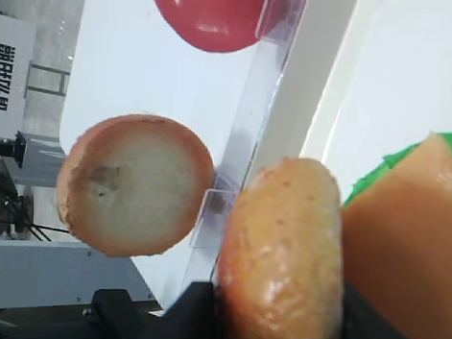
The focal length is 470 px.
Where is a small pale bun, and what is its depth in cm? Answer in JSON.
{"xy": [136, 175], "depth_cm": 28.9}
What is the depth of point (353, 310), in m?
0.100
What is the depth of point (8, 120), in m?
2.879
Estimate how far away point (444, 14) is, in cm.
20.4
